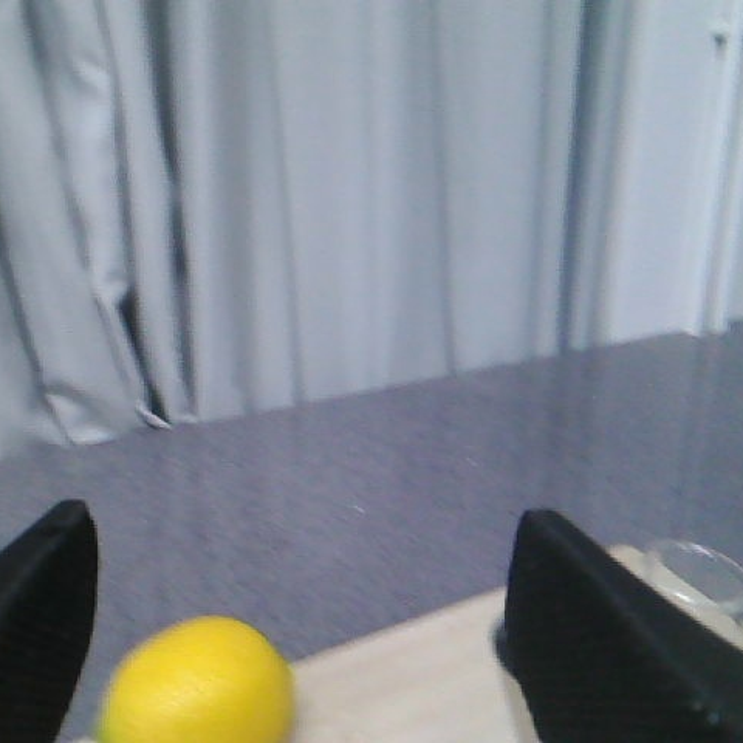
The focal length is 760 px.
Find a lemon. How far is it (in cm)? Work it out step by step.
Location: (206, 681)
Endpoints: (112, 679), (291, 679)
Apparent size = 291 - 112 = 179 px
Actual size ≈ 7.6 cm
Depth = focal length · actual size / apparent size = 760 · 7.6 / 179 = 32.3 cm
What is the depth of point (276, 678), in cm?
33.0
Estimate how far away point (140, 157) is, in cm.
59.9
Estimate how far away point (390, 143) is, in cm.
70.5
